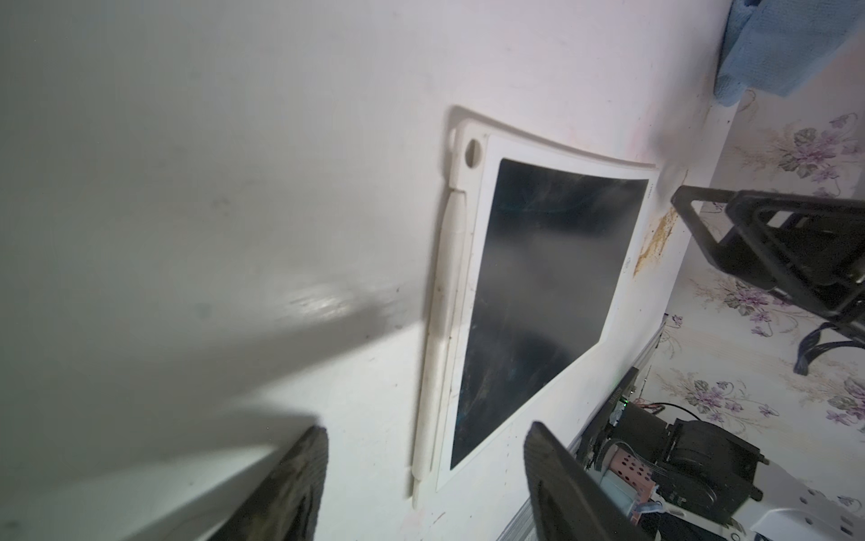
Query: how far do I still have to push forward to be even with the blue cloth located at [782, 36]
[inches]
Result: Close to 10.1 in.
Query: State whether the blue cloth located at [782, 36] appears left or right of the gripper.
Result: I'd say right.
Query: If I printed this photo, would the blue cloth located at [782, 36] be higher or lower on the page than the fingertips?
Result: The blue cloth located at [782, 36] is higher in the photo.
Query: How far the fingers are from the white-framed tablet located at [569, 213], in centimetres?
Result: I'd put it at 12.2 cm.
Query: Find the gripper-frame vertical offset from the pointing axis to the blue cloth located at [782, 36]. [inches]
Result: For the arm to point straight at the blue cloth located at [782, 36], its up/down shift in gripper coordinates is 5.4 in up.
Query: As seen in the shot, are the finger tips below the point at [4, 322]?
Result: Yes.
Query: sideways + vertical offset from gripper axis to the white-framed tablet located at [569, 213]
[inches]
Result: It's 2.9 in to the right and 1.6 in up in the gripper's frame.
